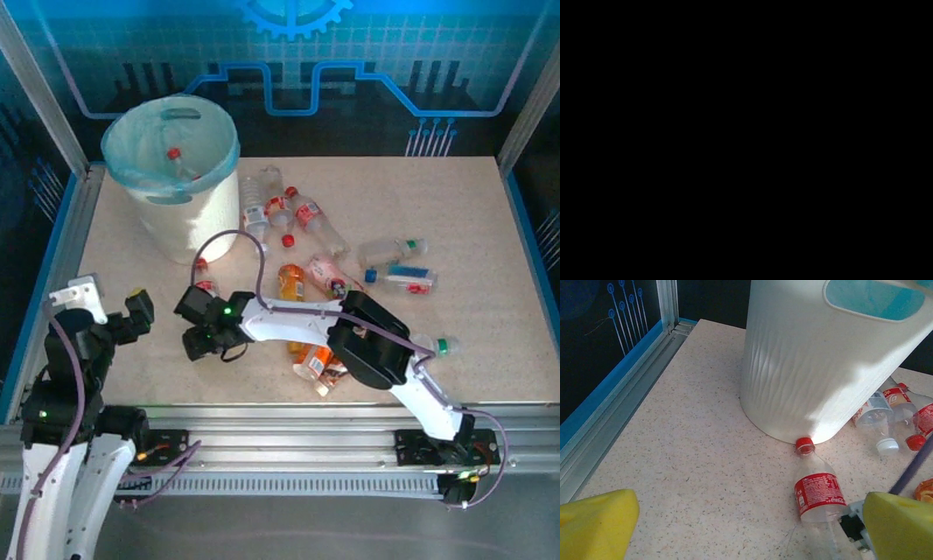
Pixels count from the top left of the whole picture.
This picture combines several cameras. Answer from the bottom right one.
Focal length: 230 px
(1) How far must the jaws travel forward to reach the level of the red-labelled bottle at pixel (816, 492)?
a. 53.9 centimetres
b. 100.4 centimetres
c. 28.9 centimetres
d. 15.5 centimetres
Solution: d. 15.5 centimetres
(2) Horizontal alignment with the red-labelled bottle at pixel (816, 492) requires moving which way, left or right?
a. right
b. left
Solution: a. right
